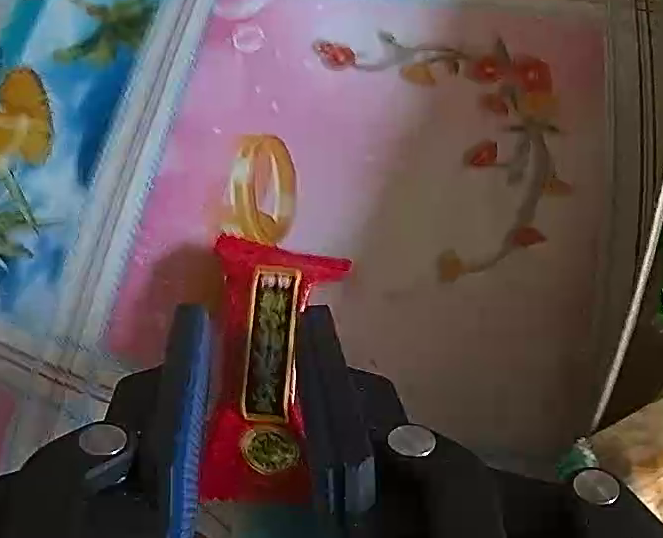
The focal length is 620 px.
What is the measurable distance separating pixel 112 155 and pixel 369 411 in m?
0.128

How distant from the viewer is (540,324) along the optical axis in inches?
5.84

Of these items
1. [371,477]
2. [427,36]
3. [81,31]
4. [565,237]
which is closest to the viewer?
[371,477]

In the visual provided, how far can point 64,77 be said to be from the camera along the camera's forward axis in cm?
19.4

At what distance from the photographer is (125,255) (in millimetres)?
172

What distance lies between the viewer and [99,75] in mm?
191

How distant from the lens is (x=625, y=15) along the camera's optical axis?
0.163m

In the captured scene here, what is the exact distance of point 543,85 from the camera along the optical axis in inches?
6.40

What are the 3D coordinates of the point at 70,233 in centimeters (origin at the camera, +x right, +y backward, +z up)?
(-8.0, -17.7, 0.9)

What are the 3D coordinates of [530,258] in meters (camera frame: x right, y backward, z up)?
(0.051, -0.153, 0.001)

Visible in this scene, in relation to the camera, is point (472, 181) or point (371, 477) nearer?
point (371, 477)

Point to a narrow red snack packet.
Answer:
(270, 333)

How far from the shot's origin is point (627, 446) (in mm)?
97

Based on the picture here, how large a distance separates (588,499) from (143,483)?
0.061 metres

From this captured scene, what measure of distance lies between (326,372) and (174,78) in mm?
123

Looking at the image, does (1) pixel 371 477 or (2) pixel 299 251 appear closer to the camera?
(1) pixel 371 477

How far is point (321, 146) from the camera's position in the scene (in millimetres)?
170

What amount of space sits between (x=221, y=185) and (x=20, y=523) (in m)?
0.122
